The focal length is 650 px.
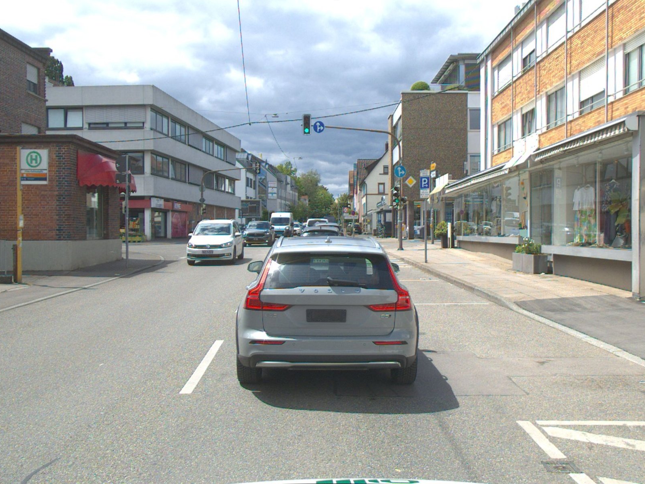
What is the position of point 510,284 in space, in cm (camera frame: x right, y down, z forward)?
(449, 96, 1545)

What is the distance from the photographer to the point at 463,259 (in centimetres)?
2446

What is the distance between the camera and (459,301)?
13.8 m

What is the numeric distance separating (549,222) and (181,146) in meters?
46.6

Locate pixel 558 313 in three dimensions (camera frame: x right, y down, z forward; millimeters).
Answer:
(4205, 1206, 11540)

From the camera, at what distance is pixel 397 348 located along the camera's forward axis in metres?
5.82

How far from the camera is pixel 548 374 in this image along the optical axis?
7.14 metres

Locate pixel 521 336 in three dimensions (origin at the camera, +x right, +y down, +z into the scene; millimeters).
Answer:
(2944, 1332, 9590)

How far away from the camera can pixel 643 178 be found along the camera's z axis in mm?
12211

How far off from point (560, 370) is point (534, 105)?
2182 cm

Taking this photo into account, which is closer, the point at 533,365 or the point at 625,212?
the point at 533,365

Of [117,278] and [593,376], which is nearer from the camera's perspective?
[593,376]

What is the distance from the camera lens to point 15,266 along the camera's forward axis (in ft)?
58.5

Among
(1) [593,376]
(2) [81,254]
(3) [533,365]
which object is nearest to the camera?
(1) [593,376]

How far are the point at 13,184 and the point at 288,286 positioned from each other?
18.4m

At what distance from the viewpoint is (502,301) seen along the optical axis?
13299mm

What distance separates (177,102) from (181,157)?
485 cm

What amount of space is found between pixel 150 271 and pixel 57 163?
449 centimetres

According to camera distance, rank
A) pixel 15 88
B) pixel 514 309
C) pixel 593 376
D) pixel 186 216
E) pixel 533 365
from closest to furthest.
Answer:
pixel 593 376 < pixel 533 365 < pixel 514 309 < pixel 15 88 < pixel 186 216

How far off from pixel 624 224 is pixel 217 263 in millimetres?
15172

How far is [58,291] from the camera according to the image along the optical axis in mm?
16130

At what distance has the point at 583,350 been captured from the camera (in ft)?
27.6

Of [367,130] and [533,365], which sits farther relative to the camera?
[367,130]
